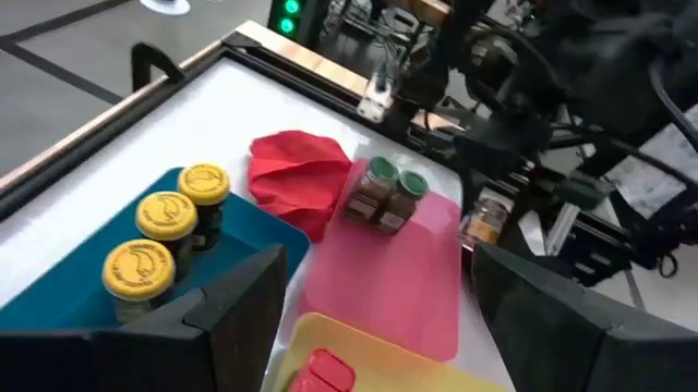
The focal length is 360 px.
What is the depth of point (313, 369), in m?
0.308
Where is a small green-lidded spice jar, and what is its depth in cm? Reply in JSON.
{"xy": [374, 185], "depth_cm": 47.7}
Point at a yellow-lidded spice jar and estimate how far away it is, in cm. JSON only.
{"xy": [139, 262], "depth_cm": 28.5}
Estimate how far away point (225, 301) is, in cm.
6.8
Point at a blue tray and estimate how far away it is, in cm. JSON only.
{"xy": [63, 303], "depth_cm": 32.9}
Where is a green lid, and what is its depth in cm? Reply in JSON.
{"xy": [412, 183], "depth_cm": 48.1}
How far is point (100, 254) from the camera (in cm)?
34.9
